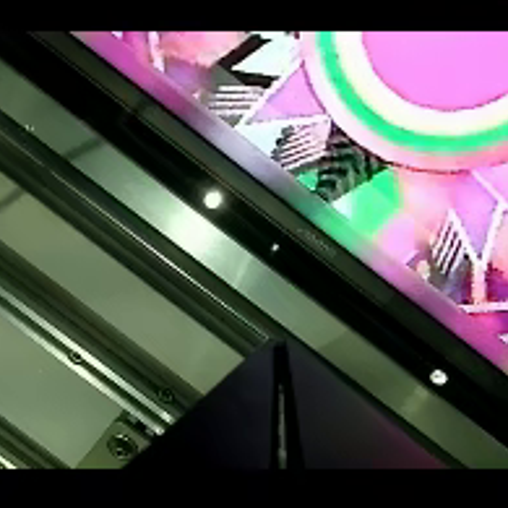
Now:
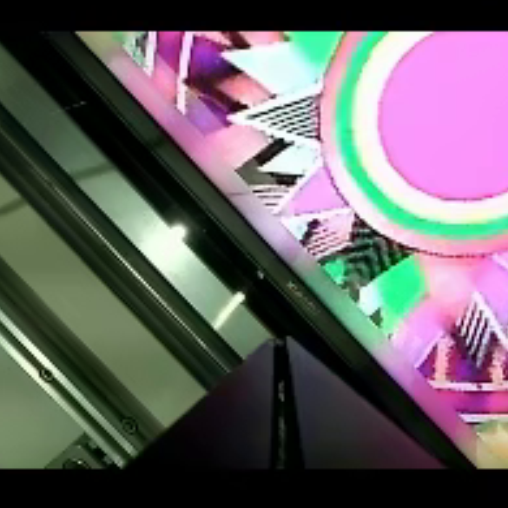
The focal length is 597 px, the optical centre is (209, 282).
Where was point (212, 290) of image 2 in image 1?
[223, 249]
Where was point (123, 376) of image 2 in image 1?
[151, 348]
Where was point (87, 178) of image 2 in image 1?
[80, 155]
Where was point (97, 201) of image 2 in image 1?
[95, 178]
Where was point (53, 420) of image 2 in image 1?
[91, 401]
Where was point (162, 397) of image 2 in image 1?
[192, 363]
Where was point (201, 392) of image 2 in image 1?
[230, 352]
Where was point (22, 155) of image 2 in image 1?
[13, 143]
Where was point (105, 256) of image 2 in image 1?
[111, 230]
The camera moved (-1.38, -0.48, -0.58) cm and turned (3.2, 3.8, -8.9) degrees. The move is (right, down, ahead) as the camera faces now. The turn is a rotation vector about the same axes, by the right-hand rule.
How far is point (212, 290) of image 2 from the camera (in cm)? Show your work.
In image 1: (223, 249)
Lens distortion: small
With the camera's turn undone = (223, 249) rotated by (-3.2, -3.8, 8.9) degrees = (186, 282)
Disparity in x = 186 − 212 = -26 px
Pixels from centre = 186 − 209 = -23 px
Depth = (focal length × move right − pixels from centre × move ahead) / disparity = (597 × (-1.38) − (-23) × (-0.58)) / (-26) = (-823.86 − 13.34) / (-26) = -837.2 / (-26) = 32.2 cm
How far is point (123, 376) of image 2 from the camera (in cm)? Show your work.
In image 1: (151, 348)
Lens distortion: small
With the camera's turn undone = (151, 348) rotated by (-3.2, -3.8, 8.9) degrees = (98, 370)
Disparity in x = 98 − 123 = -25 px
Pixels from centre = 98 − 209 = -111 px
Depth = (focal length × move right − pixels from centre × move ahead) / disparity = (597 × (-1.38) − (-111) × (-0.58)) / (-25) = (-823.86 − 64.38) / (-25) = -888.24 / (-25) = 35.5 cm
